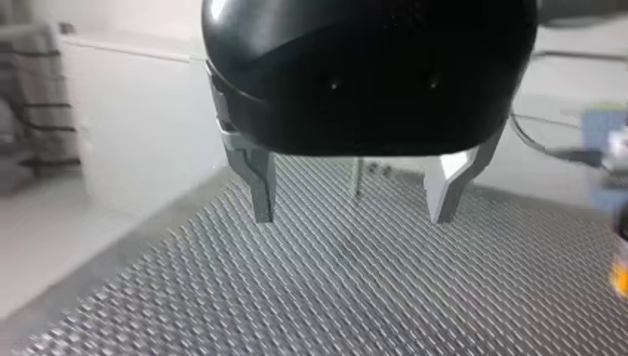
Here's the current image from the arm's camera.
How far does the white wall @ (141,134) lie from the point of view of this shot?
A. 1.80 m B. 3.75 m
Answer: A. 1.80 m
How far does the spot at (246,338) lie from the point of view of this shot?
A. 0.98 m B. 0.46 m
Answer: B. 0.46 m
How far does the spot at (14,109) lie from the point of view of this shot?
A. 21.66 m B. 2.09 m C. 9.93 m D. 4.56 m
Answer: B. 2.09 m
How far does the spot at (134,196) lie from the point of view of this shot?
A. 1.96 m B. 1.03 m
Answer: A. 1.96 m
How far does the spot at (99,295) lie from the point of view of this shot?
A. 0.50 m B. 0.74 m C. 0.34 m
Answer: A. 0.50 m
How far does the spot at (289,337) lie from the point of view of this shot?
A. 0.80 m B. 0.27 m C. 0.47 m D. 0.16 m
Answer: C. 0.47 m
